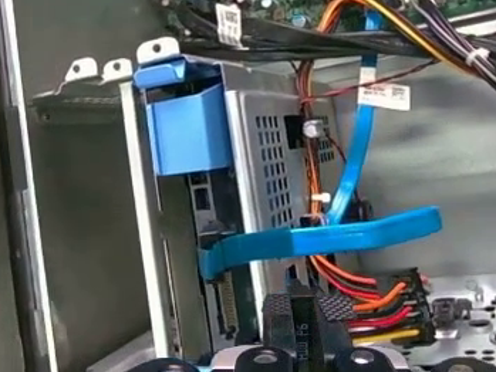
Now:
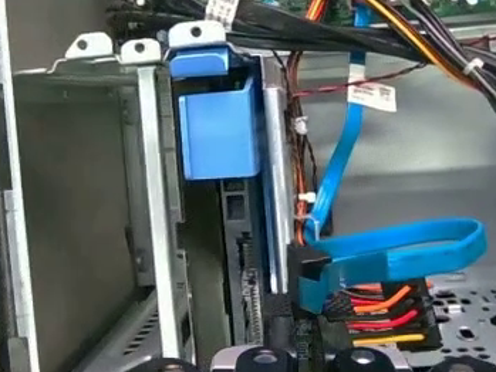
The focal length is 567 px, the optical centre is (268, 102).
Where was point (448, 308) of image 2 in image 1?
out of view
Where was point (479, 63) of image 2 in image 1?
[483, 52]
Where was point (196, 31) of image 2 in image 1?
[157, 48]
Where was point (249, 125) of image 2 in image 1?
[204, 124]
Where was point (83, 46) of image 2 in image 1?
[77, 69]
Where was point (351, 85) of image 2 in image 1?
[361, 87]
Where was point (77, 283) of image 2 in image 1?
[126, 279]
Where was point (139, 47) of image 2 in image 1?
[117, 66]
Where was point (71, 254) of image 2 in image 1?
[119, 254]
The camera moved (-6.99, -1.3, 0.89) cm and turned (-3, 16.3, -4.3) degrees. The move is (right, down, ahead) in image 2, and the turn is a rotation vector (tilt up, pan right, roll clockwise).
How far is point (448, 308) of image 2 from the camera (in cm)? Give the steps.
In image 1: out of view, so can't triangulate
Depth by eye ≈ 28.5 cm
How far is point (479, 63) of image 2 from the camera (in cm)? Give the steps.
In image 1: (483, 52)
Lens distortion: small
With the camera's turn undone = (483, 52) rotated by (3, -16.3, 4.3) degrees = (317, 35)
Shift in x = 317 − 479 = -162 px
Pixels from centre = 317 − 268 = 49 px
Depth = (focal length × move right − pixels from centre × move ahead) / shift = (567 × (-6.99) − 49 × 0.89) / (-162) = (-3963.33 − 43.61) / (-162) = -4006.94 / (-162) = 24.7 cm
